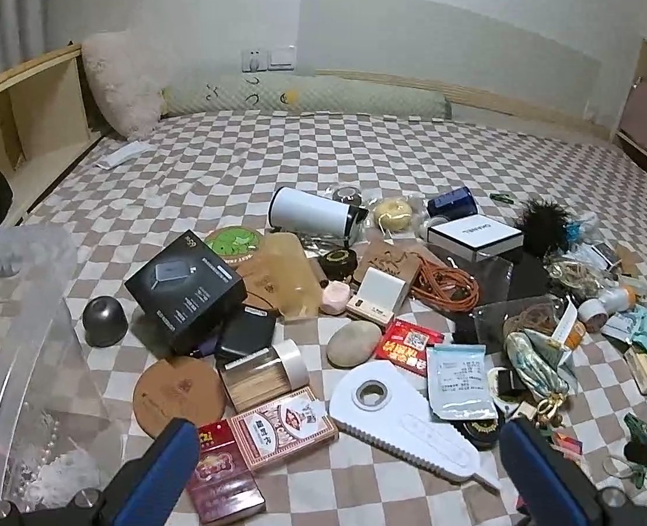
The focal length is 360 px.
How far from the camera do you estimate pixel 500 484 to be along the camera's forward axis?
244 millimetres

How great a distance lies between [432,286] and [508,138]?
849 mm

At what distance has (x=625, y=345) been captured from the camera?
0.381 meters

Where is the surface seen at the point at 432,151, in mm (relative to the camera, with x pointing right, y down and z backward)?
(269, -289, -848)

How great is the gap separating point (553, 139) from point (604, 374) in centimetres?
106.7

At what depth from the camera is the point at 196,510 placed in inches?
8.63

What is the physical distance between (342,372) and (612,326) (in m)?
0.417

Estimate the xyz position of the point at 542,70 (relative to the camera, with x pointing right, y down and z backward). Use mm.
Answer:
(813, -789, -1055)

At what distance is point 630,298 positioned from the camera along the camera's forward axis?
41.4 centimetres

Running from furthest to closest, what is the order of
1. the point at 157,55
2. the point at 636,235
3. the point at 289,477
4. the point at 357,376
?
the point at 157,55 > the point at 636,235 > the point at 357,376 > the point at 289,477

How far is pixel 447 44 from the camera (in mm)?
1018

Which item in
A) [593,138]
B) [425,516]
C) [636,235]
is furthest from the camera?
[593,138]

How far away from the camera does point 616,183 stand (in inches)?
34.26

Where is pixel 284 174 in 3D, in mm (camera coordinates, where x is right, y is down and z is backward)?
(-78, -179, -703)

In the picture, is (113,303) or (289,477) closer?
(289,477)

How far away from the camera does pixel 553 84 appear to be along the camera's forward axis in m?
1.087

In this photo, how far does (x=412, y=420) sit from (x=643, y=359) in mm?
368

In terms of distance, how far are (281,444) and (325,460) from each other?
0.043 m

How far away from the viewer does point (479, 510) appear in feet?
0.773

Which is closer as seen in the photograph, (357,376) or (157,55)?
(357,376)

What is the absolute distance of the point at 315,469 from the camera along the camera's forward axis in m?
0.275

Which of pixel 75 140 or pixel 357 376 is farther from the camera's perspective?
pixel 75 140

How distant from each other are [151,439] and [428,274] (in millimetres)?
369
